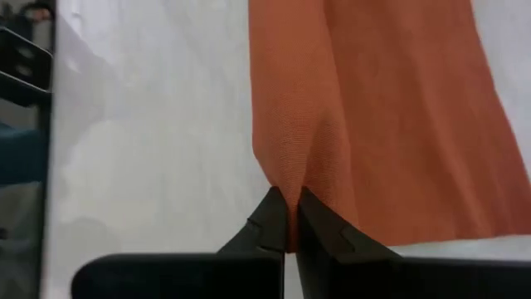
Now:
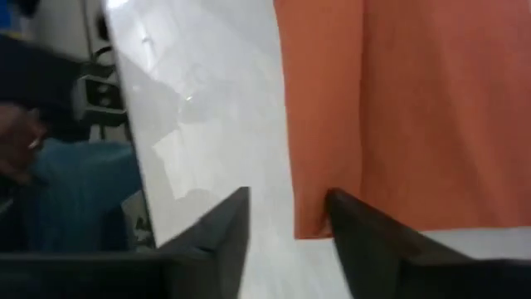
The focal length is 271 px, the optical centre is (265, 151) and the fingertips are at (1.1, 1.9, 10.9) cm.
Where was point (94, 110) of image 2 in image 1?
[4, 74]
